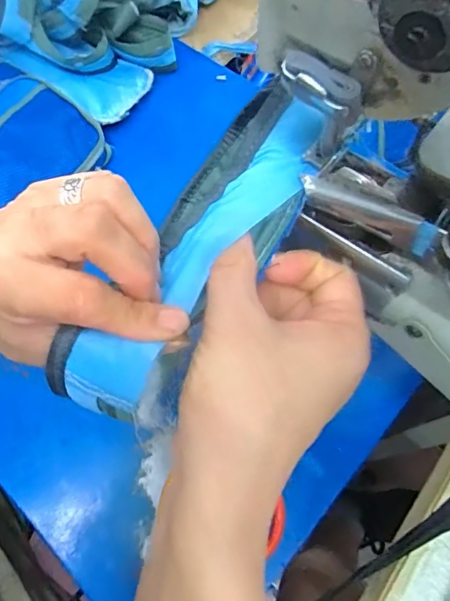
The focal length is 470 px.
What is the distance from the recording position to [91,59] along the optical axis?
1.998 ft

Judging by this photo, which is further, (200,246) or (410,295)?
(410,295)

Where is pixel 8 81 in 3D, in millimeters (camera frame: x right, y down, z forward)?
(-258, -262, 530)

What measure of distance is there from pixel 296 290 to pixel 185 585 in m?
0.142

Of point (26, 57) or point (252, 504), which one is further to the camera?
point (26, 57)

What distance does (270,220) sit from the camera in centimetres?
24.2

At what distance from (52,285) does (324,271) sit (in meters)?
0.134

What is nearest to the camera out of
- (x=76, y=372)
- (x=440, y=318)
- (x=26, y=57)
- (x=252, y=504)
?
(x=252, y=504)

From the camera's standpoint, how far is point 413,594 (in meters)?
0.349

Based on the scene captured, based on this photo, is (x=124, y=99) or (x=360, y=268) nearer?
(x=360, y=268)

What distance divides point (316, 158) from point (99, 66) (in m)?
0.496

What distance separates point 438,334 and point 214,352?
12.7cm

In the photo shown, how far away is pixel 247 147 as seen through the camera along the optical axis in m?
0.262

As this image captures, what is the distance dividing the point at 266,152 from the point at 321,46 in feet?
0.288

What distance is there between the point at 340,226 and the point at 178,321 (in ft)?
0.356

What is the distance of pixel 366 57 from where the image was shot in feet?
0.537

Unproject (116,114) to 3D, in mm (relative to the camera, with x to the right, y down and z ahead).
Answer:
(-141, -240, 589)

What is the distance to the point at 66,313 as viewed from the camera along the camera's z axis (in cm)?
18.3

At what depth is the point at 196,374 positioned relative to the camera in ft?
0.657

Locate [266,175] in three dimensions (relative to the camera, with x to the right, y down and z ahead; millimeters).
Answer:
(22, -67, 251)

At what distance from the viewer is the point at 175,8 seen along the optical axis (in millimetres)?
678

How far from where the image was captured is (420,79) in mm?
160

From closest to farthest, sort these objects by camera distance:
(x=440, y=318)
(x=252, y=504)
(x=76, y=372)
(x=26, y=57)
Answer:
(x=252, y=504) → (x=76, y=372) → (x=440, y=318) → (x=26, y=57)
